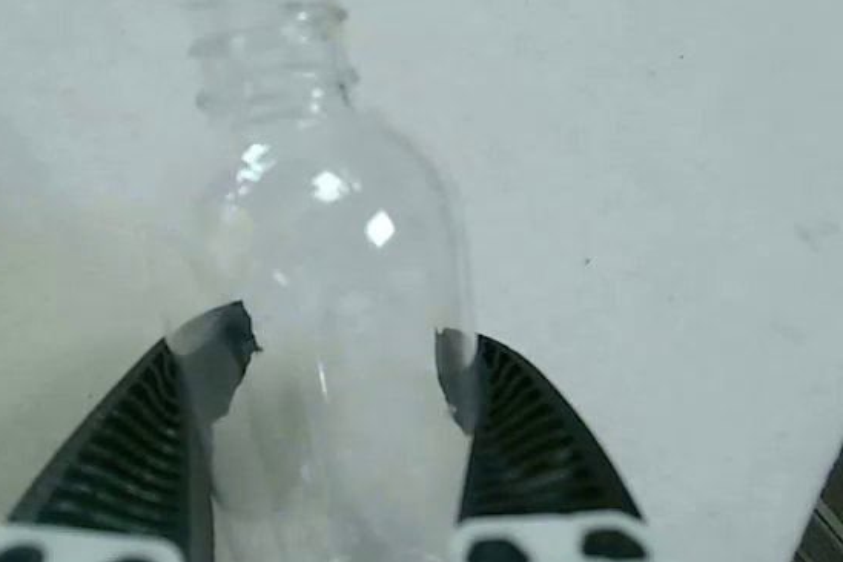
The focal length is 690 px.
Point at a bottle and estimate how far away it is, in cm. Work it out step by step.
Pixel: (323, 224)
Edge pixels: (166, 312), (466, 280)
Size in pixels = √((466 − 166)² + (312 − 280)²) = 302 px
True size ≈ 6.7 cm
Distance = focal length × true size ÷ size in pixels = 690 × 6.7 ÷ 302 = 15.3 cm
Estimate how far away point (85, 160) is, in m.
0.14
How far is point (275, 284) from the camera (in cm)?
14.3
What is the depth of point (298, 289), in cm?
14.4
